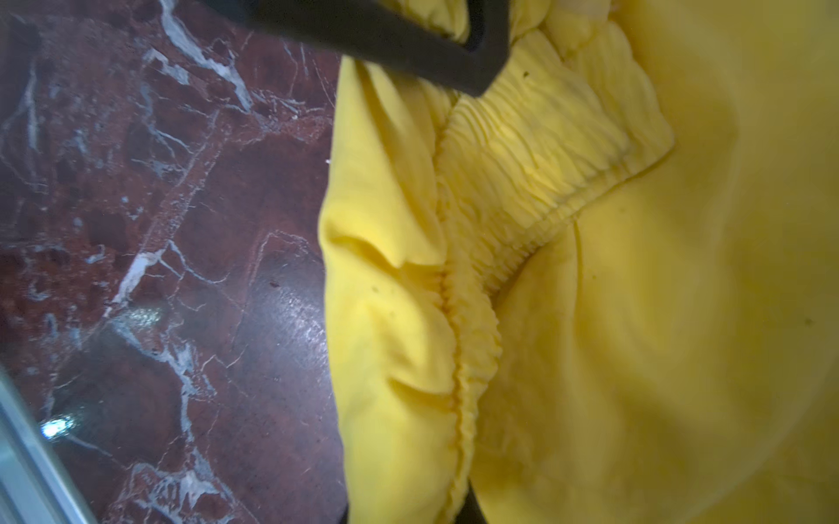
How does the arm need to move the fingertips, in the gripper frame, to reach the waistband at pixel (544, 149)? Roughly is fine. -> 4 cm right, 8 cm up and 4 cm forward from the fingertips.
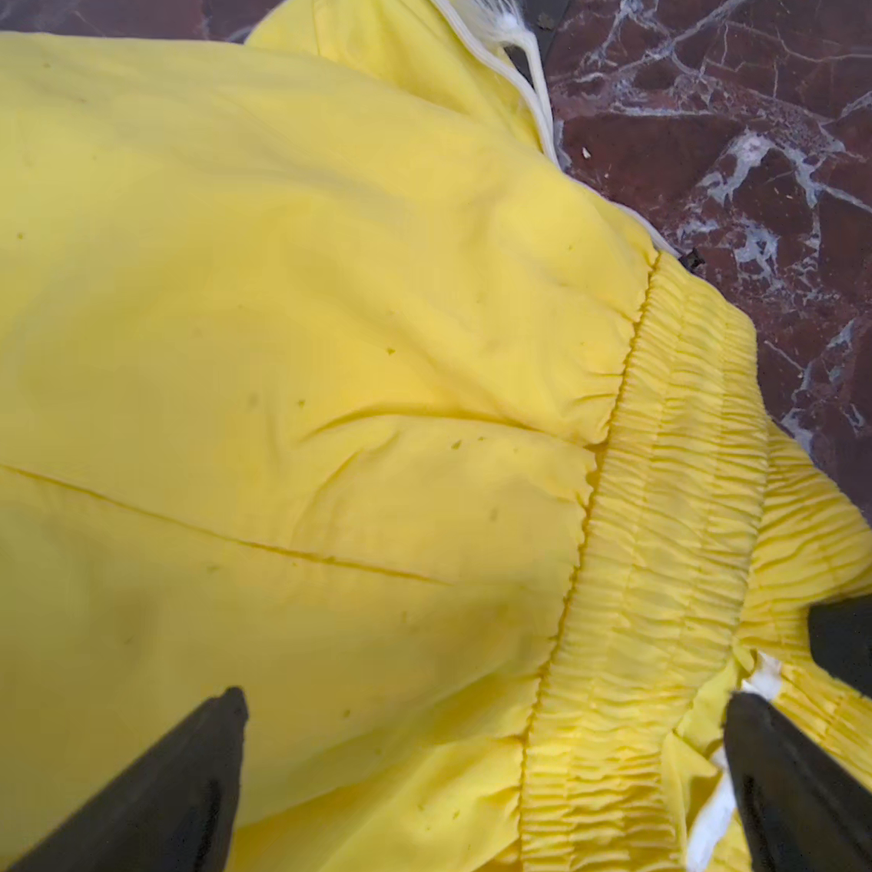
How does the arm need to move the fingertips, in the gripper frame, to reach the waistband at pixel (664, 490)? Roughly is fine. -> 5 cm right, 1 cm up and 6 cm forward from the fingertips.
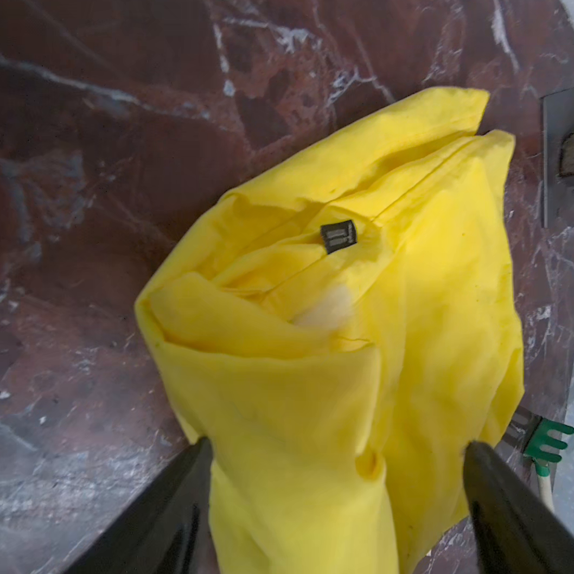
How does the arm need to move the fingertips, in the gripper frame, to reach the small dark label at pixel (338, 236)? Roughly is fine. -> 0 cm right, 1 cm up and 12 cm forward from the fingertips.
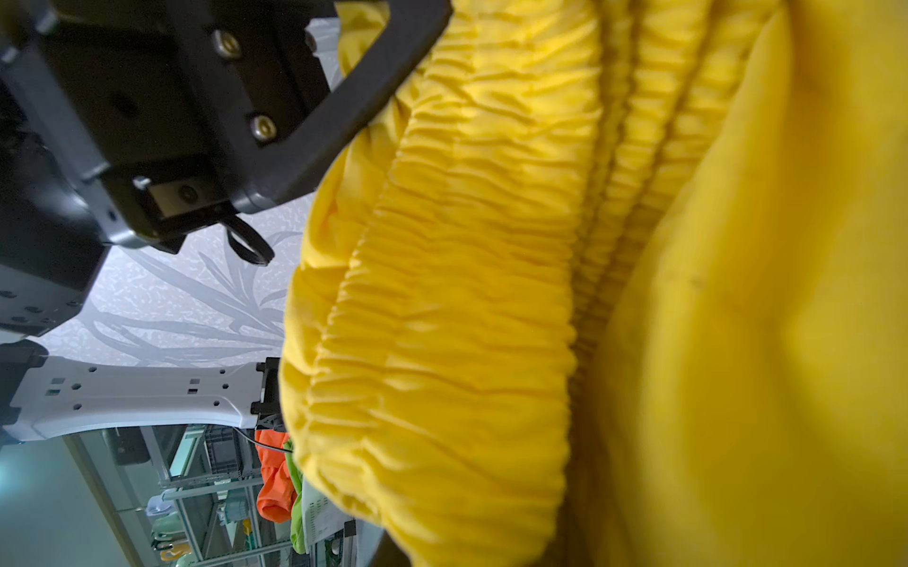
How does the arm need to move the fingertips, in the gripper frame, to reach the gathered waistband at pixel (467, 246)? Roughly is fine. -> 0 cm right, 7 cm up and 0 cm back from the fingertips.
